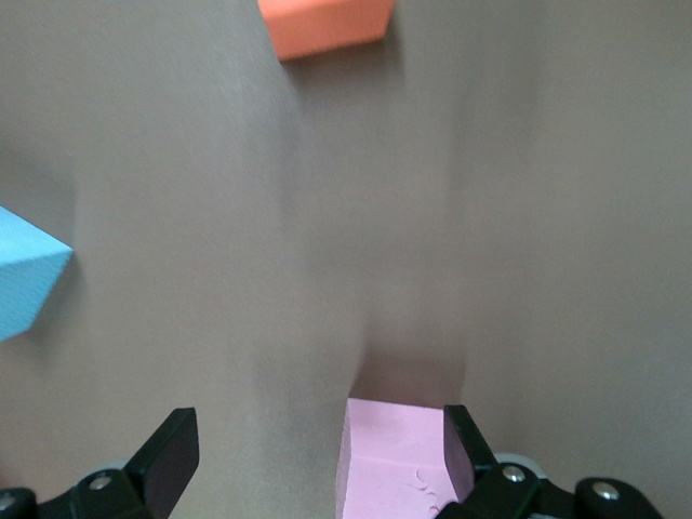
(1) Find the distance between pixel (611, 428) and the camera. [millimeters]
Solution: 268 mm
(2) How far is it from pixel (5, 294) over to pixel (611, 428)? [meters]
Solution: 0.361 m
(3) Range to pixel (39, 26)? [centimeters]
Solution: 22.2 cm
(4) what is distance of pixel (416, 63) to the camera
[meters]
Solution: 0.228 m
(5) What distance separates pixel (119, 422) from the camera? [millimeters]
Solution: 262 mm
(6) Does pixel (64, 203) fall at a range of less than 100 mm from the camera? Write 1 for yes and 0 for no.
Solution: 0
